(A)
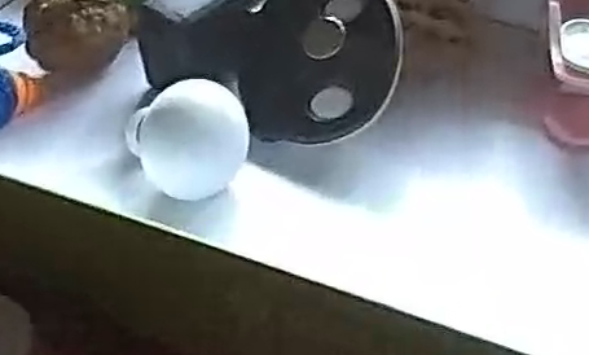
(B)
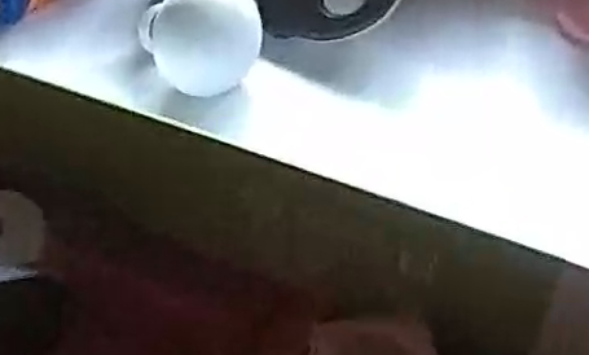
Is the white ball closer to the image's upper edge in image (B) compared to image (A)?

yes

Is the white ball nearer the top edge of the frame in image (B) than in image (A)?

yes

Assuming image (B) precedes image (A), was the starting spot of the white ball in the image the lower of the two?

no

